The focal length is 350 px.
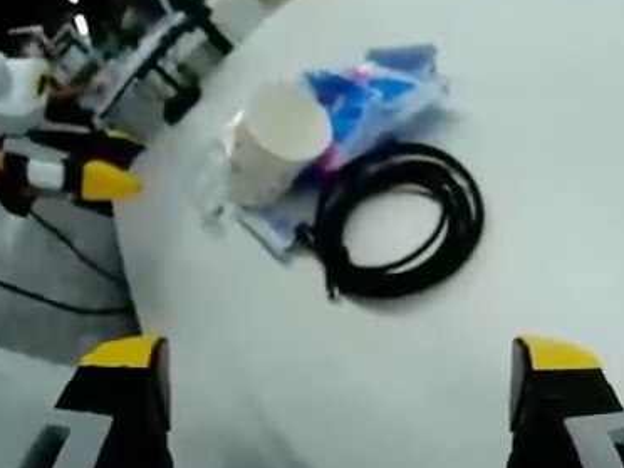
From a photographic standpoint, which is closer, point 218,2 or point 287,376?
point 287,376

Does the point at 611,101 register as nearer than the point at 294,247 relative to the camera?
Yes

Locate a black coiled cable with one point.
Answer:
[401,218]

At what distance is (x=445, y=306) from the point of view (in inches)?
7.19

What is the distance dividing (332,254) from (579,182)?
160mm

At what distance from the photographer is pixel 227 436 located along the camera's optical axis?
0.216 meters

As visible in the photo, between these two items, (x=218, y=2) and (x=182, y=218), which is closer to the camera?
(x=182, y=218)

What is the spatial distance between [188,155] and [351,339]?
1.366 feet

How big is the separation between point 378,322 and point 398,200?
86 millimetres

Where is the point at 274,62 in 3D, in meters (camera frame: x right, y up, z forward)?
(-0.063, 0.272, 0.522)

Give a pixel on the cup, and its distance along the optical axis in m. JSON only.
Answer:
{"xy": [280, 135], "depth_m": 0.228}

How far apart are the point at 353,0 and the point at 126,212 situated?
53.0cm

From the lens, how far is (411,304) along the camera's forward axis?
19.6 centimetres

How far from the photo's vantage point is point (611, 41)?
17.7 cm

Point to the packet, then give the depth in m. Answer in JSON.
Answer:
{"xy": [374, 94], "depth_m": 0.236}

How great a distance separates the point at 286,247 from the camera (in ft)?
0.861

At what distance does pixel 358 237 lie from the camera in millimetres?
242

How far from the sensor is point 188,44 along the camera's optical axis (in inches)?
69.80

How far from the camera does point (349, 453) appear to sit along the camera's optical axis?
0.550ft

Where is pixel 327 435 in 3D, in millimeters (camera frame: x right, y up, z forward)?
(7, -117, 181)
